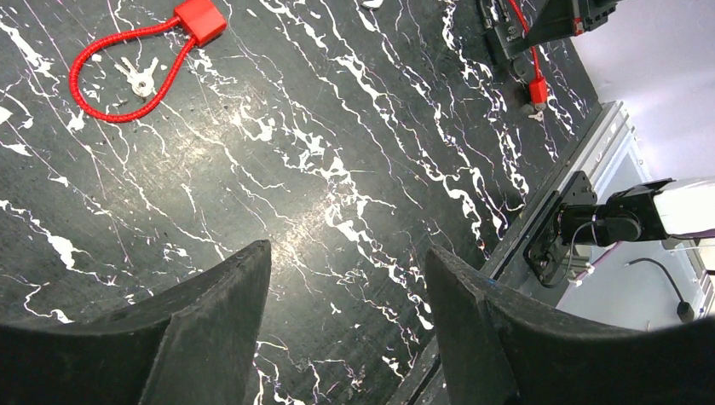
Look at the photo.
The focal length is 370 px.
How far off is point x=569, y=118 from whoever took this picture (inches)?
24.3

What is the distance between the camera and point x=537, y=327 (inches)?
2.6

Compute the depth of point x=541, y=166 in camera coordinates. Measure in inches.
22.6

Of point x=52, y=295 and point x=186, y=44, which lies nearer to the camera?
point x=52, y=295

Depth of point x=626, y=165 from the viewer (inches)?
27.7

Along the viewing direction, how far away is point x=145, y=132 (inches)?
12.2

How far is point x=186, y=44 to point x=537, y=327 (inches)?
13.8

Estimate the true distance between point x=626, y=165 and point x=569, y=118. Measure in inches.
7.6

